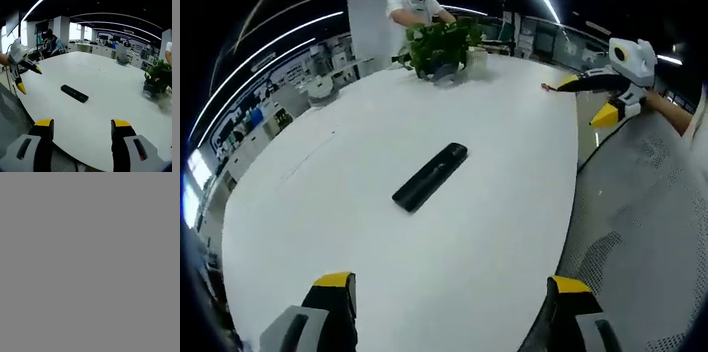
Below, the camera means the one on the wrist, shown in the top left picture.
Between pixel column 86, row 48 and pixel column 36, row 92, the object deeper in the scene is pixel column 86, row 48.
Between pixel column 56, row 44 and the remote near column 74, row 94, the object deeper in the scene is pixel column 56, row 44.
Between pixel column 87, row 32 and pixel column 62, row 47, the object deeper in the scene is pixel column 87, row 32.
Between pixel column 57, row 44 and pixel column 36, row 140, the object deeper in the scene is pixel column 57, row 44.
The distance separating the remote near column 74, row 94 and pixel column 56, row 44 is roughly 216 centimeters.
